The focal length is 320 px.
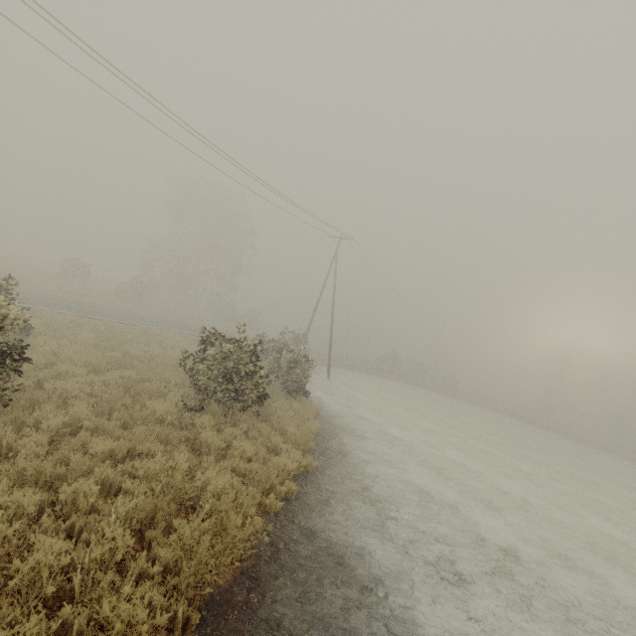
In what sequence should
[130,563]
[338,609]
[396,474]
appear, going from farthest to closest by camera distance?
[396,474], [338,609], [130,563]

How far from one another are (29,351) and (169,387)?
423 centimetres

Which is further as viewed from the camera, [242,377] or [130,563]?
[242,377]

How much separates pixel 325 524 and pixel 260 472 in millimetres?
1688

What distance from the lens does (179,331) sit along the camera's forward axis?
24469mm

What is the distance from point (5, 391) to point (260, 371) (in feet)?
18.7

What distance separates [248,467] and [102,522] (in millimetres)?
3176

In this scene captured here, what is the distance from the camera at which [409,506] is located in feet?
28.3

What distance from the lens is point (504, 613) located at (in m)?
5.75

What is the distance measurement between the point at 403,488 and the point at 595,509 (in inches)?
461

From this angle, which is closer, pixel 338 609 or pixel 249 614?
pixel 249 614

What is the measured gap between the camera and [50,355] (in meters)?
10.5

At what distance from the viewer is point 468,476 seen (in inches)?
512

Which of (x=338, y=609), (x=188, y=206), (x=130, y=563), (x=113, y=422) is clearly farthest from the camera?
(x=188, y=206)

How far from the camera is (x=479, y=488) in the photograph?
39.3 ft

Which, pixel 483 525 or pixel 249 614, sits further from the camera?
pixel 483 525

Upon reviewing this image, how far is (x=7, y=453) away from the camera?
216 inches

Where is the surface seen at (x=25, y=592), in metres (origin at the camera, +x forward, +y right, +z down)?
(3.32, -3.05, 2.87)

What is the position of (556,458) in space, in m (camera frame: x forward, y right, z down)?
(23.61, 17.67, 10.44)
